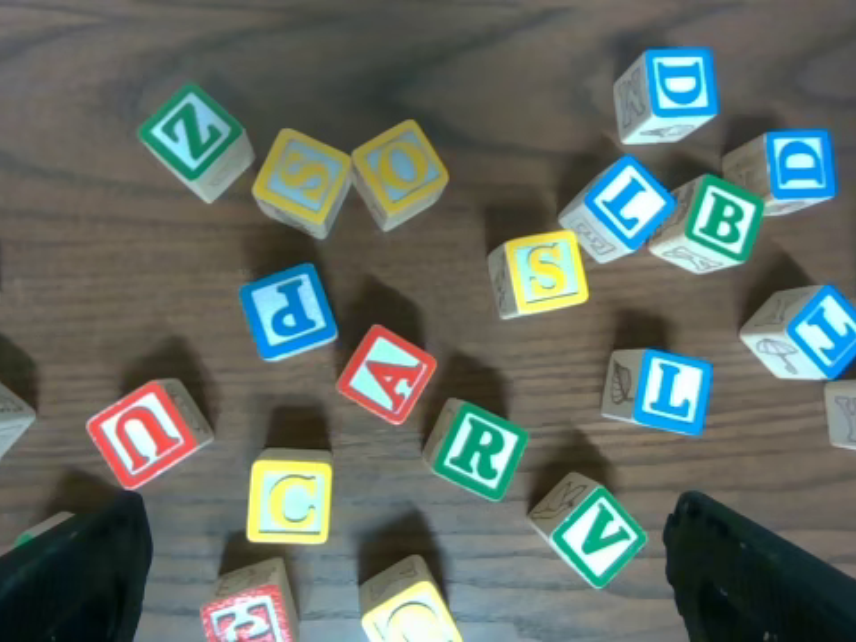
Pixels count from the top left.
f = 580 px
In a left-to-right scan of the image, is the yellow cube at x=289, y=480 met after or before the midpoint? Answer in JSON. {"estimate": "before"}
Cutting away the image from the bottom up, is the yellow cube at x=289, y=480 gone before the pale yellow-faced cube at x=405, y=612? Answer in JSON. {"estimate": "no"}
To drag a selection box from the center of the yellow cube at x=289, y=480 to the center of the pale yellow-faced cube at x=405, y=612 in top-origin pixel coordinates, would the y displacement be negative or positive? Answer in JSON. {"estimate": "positive"}
